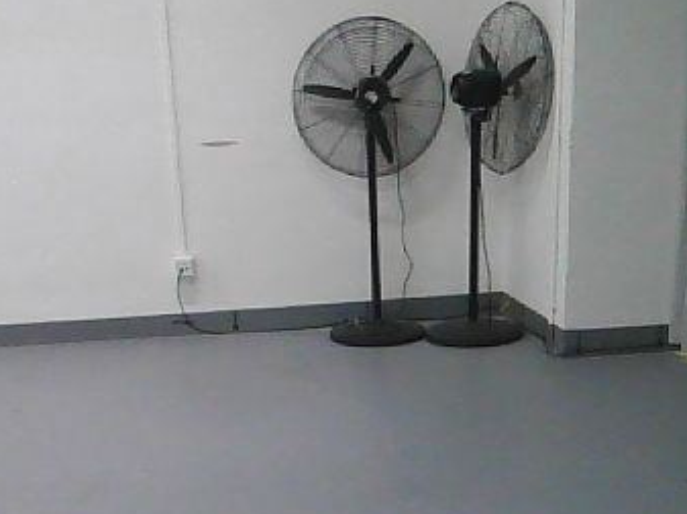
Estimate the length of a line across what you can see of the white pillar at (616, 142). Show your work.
Real size ≈ 41.2 cm
Opposite edges: (561, 142), (681, 142)
Size in the image = 681 - 561 = 120 px
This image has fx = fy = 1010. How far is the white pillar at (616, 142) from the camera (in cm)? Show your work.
Depth = focal length * real size / size in the image = 1010 * 41.2 / 120 = 346.8 cm
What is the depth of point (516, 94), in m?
3.876
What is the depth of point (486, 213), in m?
4.260
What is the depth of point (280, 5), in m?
4.000
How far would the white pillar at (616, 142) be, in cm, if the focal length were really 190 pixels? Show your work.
Depth = focal length * real size / size in the image = 190 * 41.2 / 120 = 65.2 cm
